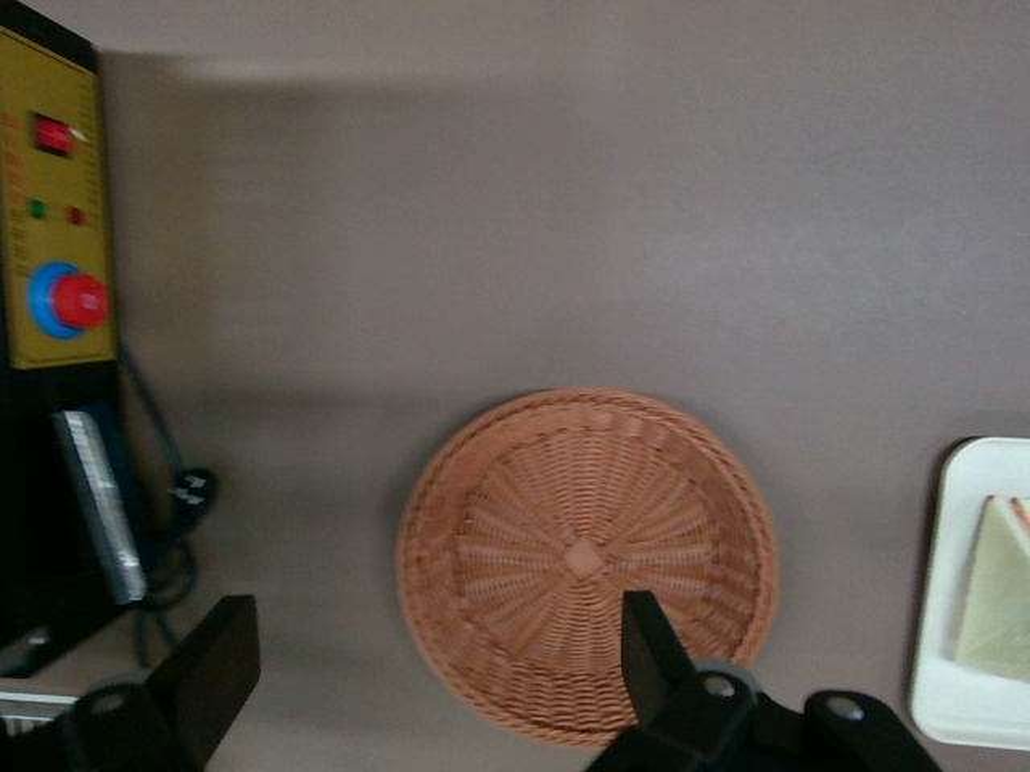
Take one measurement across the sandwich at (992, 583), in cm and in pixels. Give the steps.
Real span ≈ 15.3 cm
Edges: (992, 496), (992, 673)
Span in the image = 673 - 496 = 177 px
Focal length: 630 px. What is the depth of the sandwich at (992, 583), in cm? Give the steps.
Depth = focal length × real span / span in the image = 630 × 15.3 / 177 = 54.5 cm
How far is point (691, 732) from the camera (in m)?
0.09
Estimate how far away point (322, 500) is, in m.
0.55
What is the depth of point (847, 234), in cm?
48.4
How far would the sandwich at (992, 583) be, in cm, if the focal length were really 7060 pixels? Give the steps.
Depth = focal length × real span / span in the image = 7060 × 15.3 / 177 = 610.3 cm
